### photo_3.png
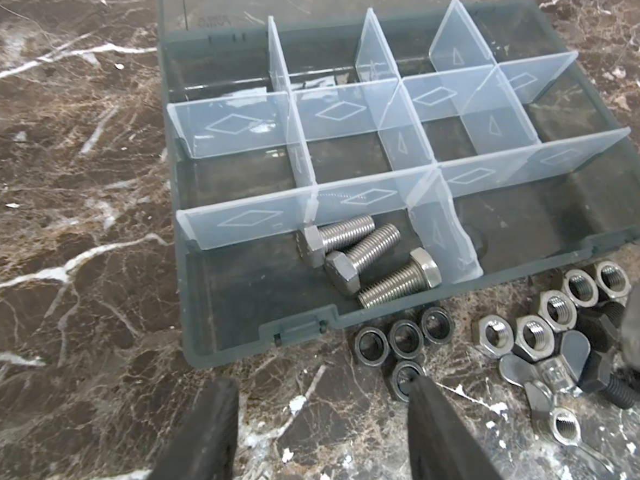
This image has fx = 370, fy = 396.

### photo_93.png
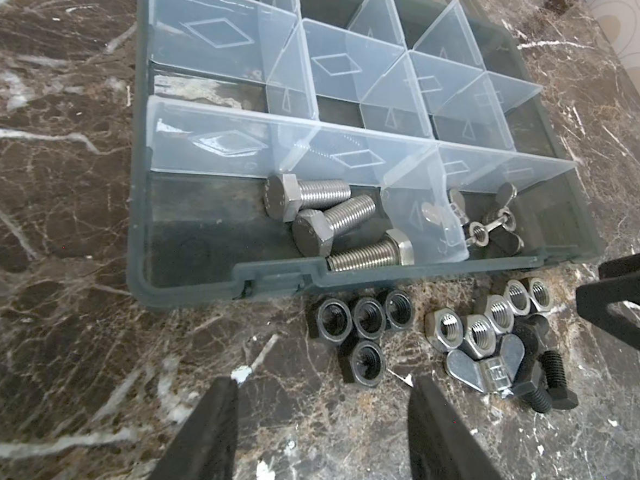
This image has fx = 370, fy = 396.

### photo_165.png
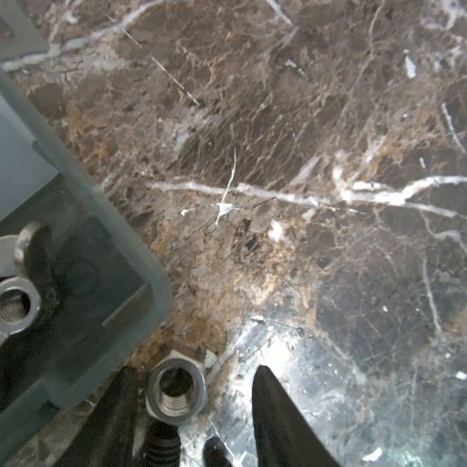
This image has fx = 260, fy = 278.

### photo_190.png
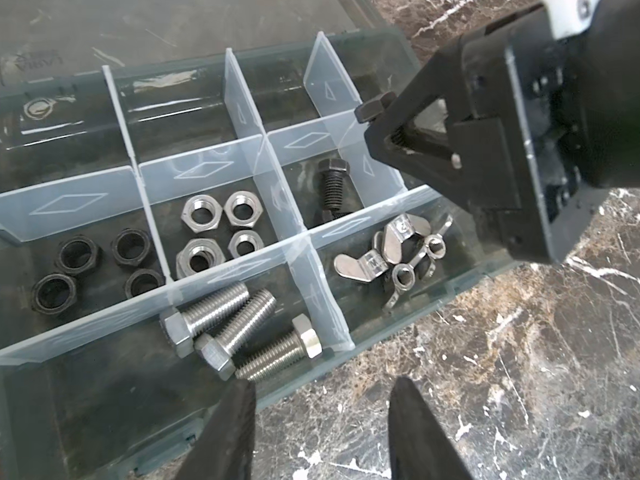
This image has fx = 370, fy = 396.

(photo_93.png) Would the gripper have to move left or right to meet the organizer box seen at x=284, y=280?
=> left
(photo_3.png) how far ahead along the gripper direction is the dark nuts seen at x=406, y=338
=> 10.2 centimeters
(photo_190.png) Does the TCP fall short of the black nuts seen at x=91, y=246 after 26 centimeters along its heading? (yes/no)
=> no
